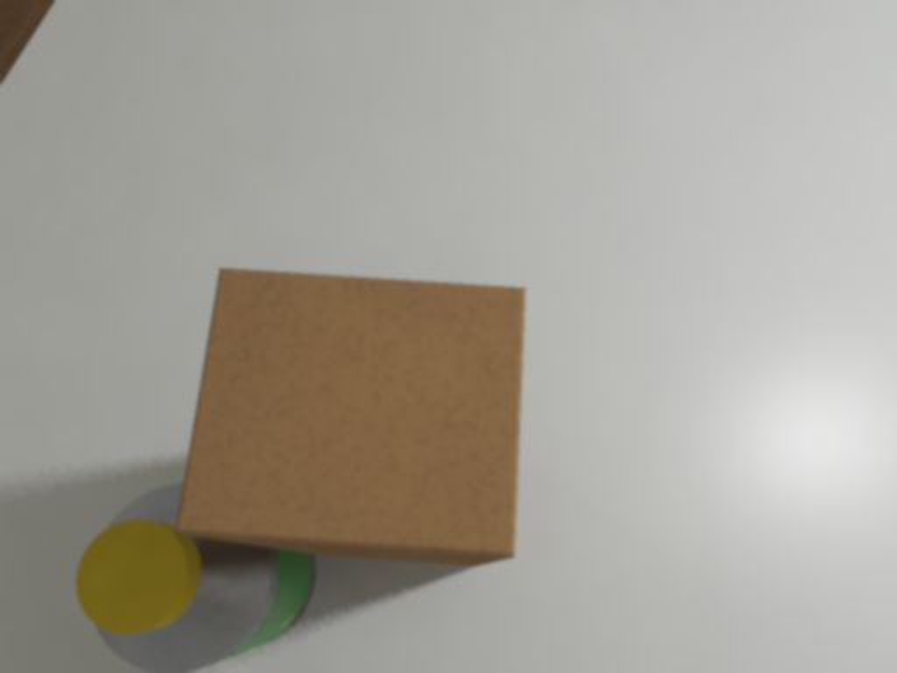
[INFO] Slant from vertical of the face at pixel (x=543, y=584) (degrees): 90
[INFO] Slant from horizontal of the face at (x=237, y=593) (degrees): 58
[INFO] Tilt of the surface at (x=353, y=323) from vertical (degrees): 90
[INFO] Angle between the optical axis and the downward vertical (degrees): 17
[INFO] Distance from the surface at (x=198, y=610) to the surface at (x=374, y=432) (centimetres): 11.1
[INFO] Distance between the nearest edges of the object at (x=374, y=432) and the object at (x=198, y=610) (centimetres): 0.5
